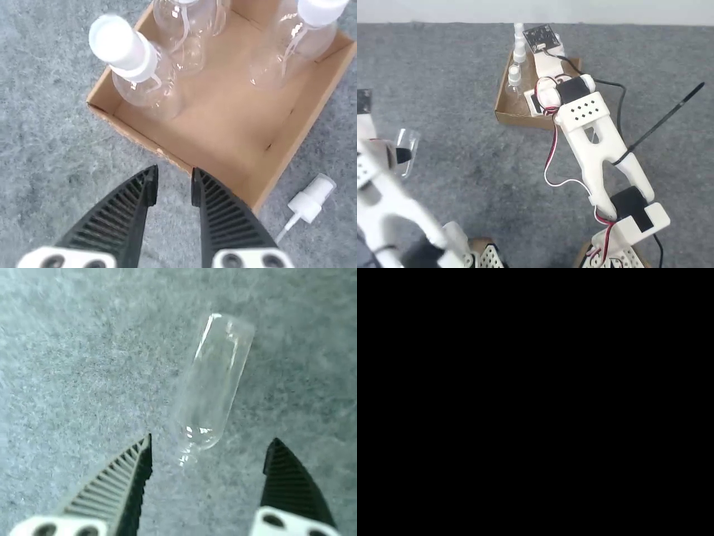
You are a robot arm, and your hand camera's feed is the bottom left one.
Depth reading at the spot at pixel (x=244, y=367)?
The distance between the lens and the spot at pixel (x=244, y=367) is 215 millimeters.
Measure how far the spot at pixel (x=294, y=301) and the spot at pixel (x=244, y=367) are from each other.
The spot at pixel (x=294, y=301) and the spot at pixel (x=244, y=367) sit about 66 millimeters from each other.
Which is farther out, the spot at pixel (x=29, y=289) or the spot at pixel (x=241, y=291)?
Comparing the spot at pixel (x=241, y=291) and the spot at pixel (x=29, y=289), the more distant object is the spot at pixel (x=29, y=289).
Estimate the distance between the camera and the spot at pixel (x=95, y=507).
From where the picture was taken, the spot at pixel (x=95, y=507) is about 83 millimeters away.
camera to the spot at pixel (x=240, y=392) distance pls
The distance between the lens and the spot at pixel (x=240, y=392) is 215 millimeters.
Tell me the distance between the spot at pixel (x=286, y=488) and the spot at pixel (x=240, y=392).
The straight-line distance between the spot at pixel (x=286, y=488) and the spot at pixel (x=240, y=392) is 133 millimeters.
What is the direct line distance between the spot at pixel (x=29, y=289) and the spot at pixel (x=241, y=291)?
The spot at pixel (x=29, y=289) and the spot at pixel (x=241, y=291) sit about 219 millimeters from each other.
